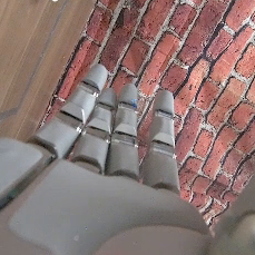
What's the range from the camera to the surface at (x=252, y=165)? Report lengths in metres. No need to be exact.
About 0.87 metres.
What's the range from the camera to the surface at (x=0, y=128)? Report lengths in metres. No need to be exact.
About 0.47 metres.
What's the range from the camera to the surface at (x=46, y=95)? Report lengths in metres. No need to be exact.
About 0.69 metres.
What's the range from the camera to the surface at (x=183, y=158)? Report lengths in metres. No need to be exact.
About 0.85 metres.
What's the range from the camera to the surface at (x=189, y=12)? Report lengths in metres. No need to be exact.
About 0.69 metres.
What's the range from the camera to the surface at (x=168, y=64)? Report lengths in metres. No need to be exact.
About 0.73 metres.
